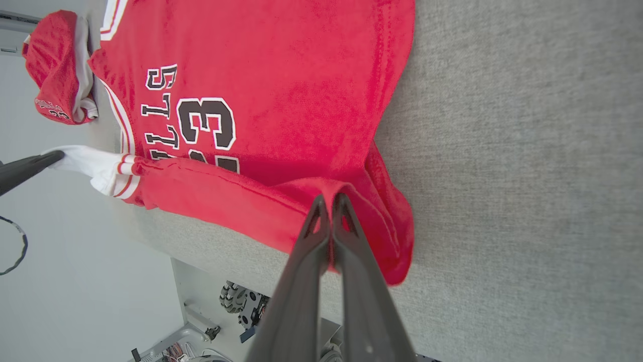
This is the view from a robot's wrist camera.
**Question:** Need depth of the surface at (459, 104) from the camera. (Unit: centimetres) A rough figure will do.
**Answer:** 12

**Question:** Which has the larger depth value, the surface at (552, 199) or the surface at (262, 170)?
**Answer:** surface at (262, 170)

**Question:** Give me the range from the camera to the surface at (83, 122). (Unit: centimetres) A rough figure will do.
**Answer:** 45

